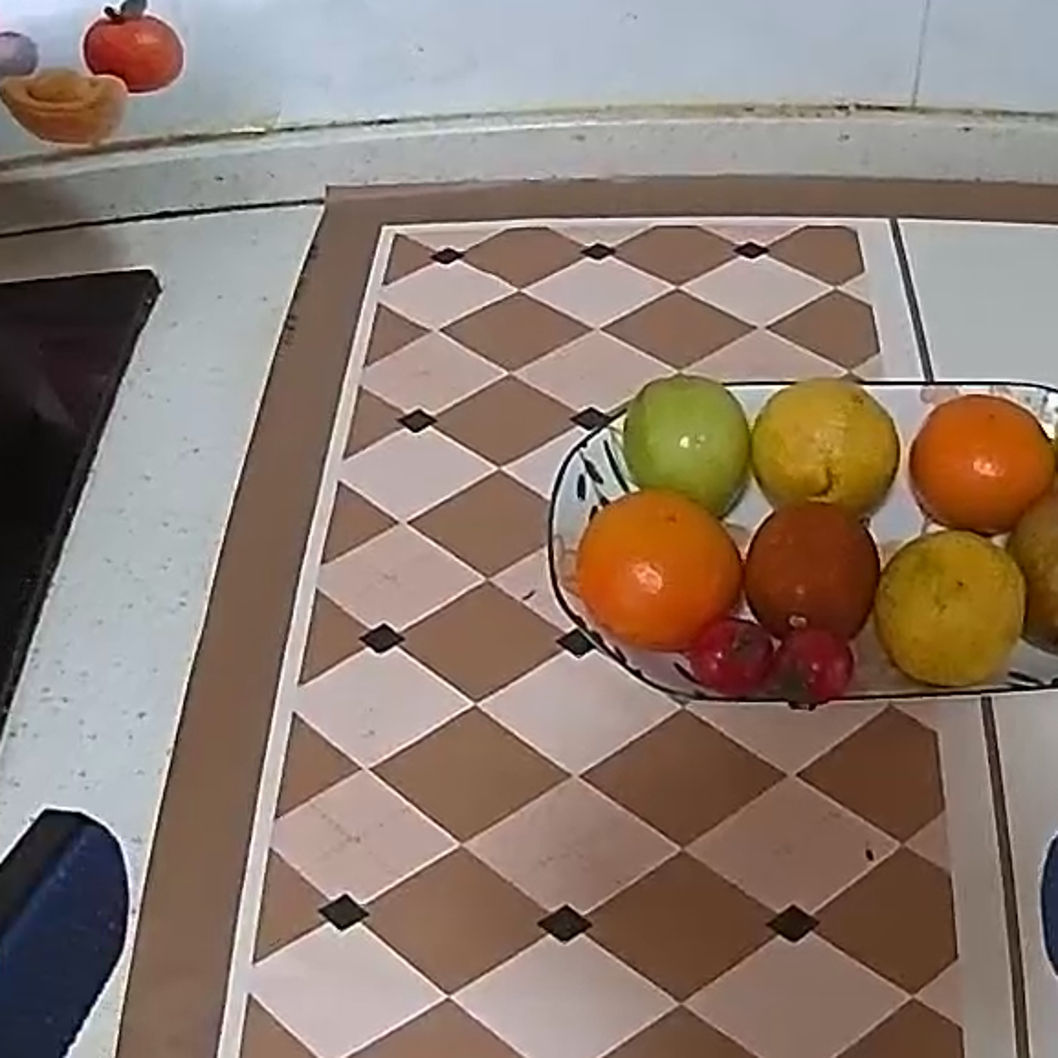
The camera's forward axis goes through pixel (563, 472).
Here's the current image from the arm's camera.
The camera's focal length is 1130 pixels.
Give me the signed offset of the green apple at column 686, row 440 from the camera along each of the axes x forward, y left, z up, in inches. [17.8, -1.7, 0.8]
